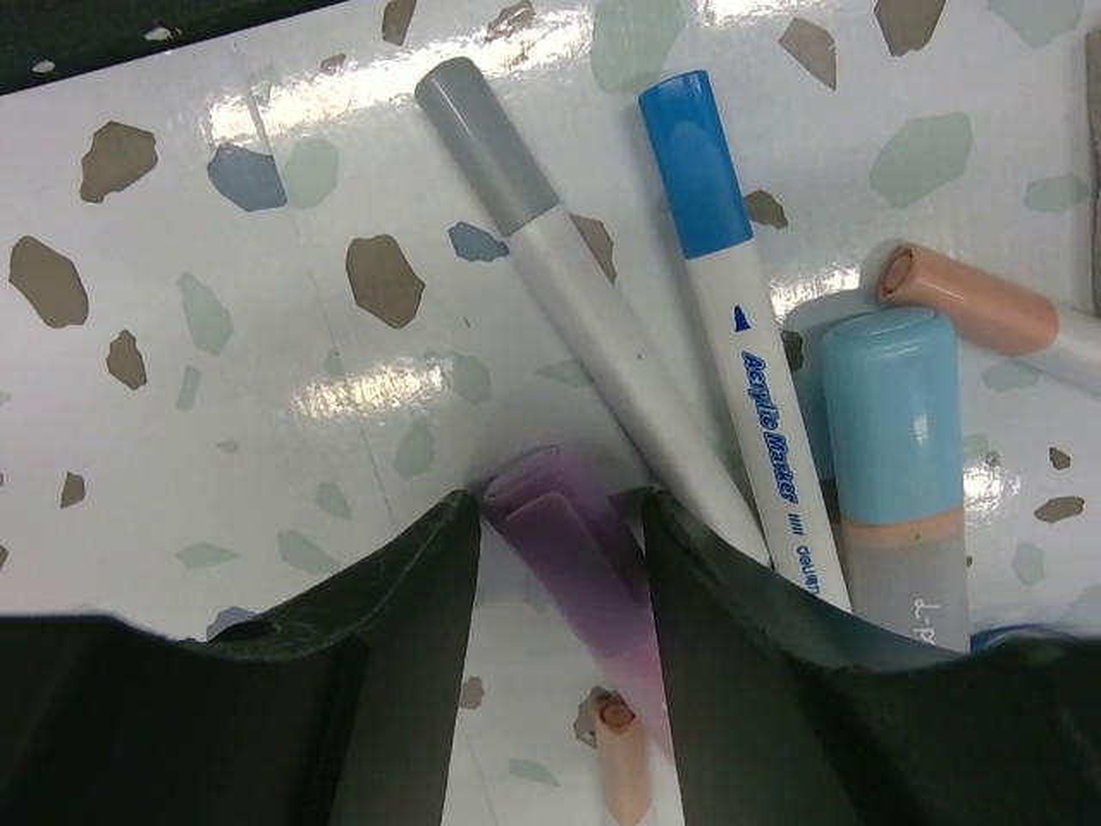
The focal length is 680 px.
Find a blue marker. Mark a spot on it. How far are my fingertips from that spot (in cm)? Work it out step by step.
Where the fingertips would meet: pixel (557, 505), depth ≈ 14.9 cm
Blue marker: pixel (678, 107), depth ≈ 11.5 cm
Forward = object depth - fingertip depth = 11.5 - 14.9 = -3.4 cm
Right of the fingertips ≈ 2.1 cm
Down from the fingertips ≈ -7.2 cm
Total distance = √(forward² + right² + down²) = √((-3.4)² + 2.1² + (-7.2)²) = 8.2 cm
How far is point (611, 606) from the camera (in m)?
0.13
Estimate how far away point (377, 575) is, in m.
0.10
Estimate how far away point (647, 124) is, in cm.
11.9
